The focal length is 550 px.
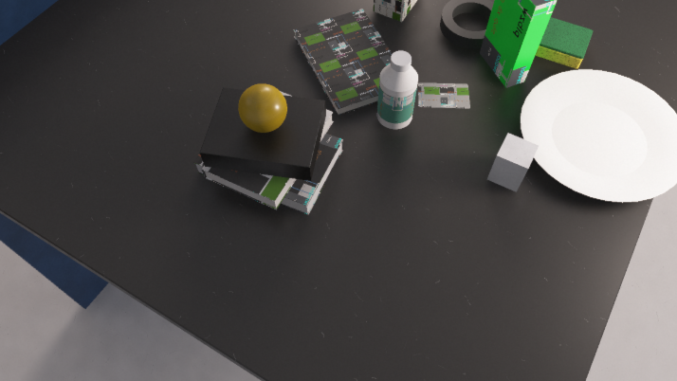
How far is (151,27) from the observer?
1.028 metres

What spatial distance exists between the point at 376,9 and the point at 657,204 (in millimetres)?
1242

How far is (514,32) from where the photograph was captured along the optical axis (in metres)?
0.865

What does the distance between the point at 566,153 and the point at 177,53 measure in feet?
2.243

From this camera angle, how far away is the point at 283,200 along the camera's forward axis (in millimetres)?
816

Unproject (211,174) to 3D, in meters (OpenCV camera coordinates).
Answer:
(-0.183, -0.023, 0.804)

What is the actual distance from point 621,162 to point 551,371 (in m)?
0.363

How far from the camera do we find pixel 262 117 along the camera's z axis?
0.739 meters

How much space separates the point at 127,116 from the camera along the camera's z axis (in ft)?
3.015

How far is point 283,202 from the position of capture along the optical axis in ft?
2.690

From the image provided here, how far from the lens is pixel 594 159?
2.813 feet

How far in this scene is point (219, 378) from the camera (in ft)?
4.841

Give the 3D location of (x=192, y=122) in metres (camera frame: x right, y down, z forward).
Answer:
(-0.239, -0.111, 0.910)

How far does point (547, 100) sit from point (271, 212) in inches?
19.30

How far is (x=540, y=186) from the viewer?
838 mm

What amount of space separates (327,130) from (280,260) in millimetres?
219

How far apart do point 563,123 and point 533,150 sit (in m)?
0.141

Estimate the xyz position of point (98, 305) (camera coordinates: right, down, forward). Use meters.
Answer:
(-0.688, 0.330, 1.588)
